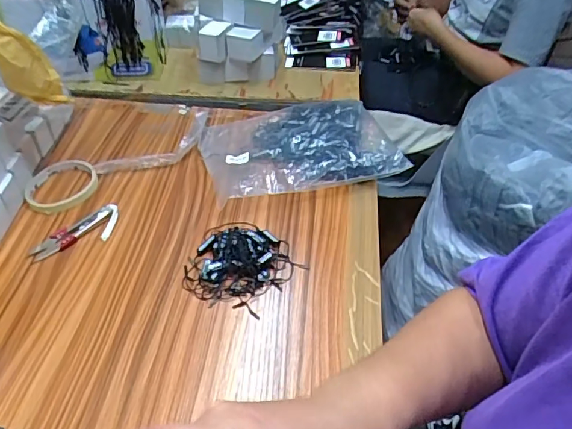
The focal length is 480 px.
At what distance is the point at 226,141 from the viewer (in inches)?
26.33

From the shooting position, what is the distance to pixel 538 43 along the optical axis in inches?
38.72

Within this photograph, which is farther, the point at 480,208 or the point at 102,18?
the point at 480,208

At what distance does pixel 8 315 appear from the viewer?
47.3cm

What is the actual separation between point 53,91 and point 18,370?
300mm

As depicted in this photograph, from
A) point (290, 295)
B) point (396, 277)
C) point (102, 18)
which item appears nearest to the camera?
point (290, 295)

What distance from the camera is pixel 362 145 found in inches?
24.21

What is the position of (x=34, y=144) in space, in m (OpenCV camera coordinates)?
(-0.333, -0.093, 0.630)

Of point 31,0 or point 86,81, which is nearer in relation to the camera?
point 31,0

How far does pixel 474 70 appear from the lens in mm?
1176

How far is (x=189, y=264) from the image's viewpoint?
0.52m

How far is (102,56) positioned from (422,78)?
0.74 meters

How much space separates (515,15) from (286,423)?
3.441 ft

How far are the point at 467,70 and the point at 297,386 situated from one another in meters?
1.00

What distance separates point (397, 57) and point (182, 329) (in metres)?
1.02

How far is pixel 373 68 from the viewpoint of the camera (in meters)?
1.15

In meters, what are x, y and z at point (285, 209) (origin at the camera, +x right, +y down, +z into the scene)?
(0.000, -0.006, 0.579)

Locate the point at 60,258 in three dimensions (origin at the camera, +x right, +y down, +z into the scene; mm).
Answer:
(-252, 49, 531)

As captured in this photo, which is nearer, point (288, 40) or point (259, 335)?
point (259, 335)

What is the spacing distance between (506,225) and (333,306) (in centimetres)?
40.9

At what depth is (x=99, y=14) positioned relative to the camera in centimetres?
70.7

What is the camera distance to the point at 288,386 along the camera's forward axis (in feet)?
1.40

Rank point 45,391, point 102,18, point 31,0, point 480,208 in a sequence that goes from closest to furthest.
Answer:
point 45,391 < point 31,0 < point 102,18 < point 480,208
